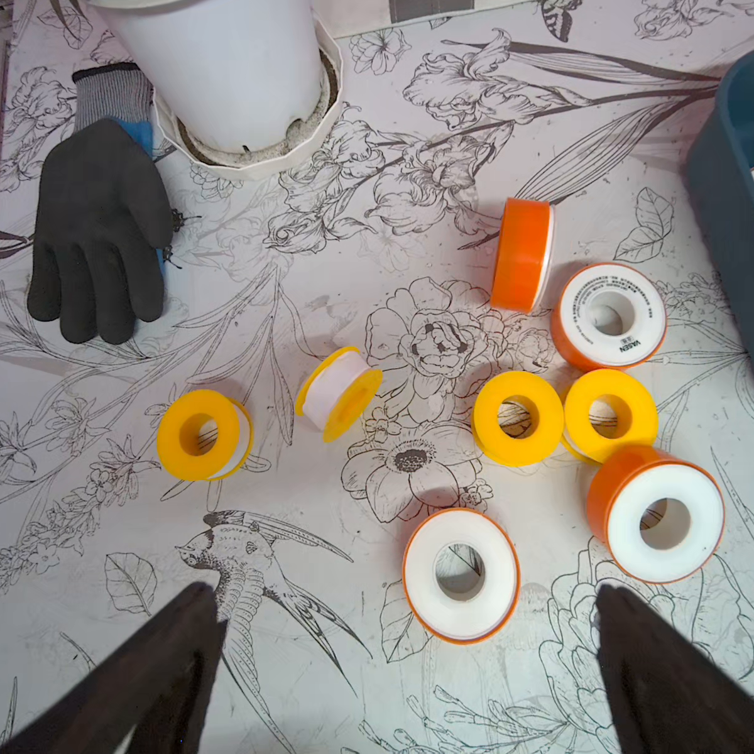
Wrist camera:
Reply with right or left: which side of the sealing tape roll at (x=465, y=614) is the printed roll at (x=607, y=320) on in the image? Answer: right
What camera-frame translation would place the sealing tape roll at (x=465, y=614) exactly where the orange roll at (x=528, y=221) is (left/right, up/down, forward/back)? Answer in mm. Answer: 42 to the right / 227 up / 16 forward
Is the printed roll at (x=607, y=320) more than 100 mm in width? (Y/N) Answer: N
Is the sealing tape roll at (x=465, y=614) thinner than 180 mm across? (Y/N) Answer: Y
Compared with 80 mm, is the orange roll at (x=528, y=221) wider? (Y/N) Answer: N
